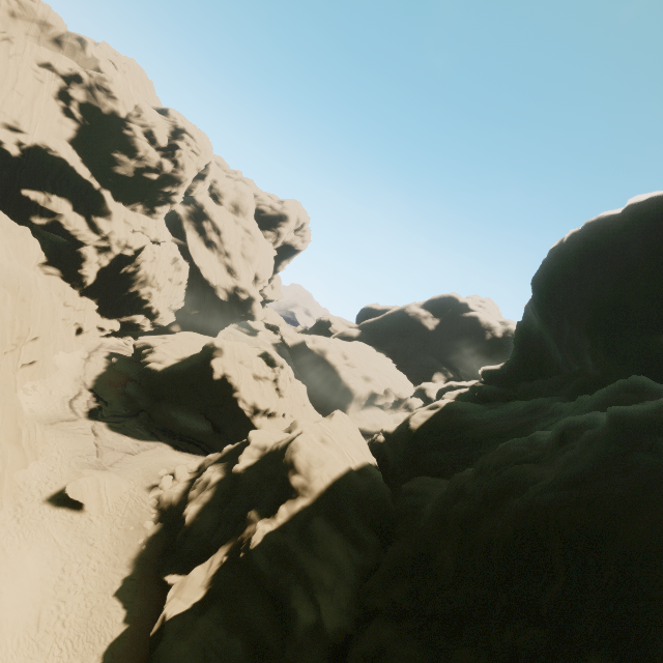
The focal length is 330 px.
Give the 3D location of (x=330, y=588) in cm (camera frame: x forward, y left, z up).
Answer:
(1842, 3, -1431)

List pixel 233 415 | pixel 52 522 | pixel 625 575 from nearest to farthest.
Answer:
pixel 625 575, pixel 52 522, pixel 233 415

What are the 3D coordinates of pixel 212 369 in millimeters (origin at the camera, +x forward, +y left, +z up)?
(39062, 13977, -4456)

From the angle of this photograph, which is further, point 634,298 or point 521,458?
point 634,298

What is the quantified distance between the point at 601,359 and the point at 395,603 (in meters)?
26.2

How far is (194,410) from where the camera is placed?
4069cm

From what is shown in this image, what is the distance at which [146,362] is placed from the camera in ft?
137

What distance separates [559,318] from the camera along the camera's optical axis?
35.3 metres

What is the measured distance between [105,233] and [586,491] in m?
59.6

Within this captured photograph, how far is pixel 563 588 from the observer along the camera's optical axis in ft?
33.9

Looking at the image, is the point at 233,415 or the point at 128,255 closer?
the point at 233,415

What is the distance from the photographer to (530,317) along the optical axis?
143ft

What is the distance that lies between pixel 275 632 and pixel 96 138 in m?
64.7

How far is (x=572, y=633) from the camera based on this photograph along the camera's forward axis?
9867mm

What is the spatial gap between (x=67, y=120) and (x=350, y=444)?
2349 inches

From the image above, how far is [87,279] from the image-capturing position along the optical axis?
156 feet

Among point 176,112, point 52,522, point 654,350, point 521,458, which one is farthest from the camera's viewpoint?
point 176,112

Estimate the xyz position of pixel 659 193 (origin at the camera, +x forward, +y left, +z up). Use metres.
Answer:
(29.34, -29.02, 12.24)

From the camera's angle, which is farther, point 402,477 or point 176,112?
point 176,112

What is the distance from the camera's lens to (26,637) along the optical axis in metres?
16.1

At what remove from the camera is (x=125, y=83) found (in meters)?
54.7

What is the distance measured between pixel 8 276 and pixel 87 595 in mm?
28700

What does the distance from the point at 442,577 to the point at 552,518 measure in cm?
907
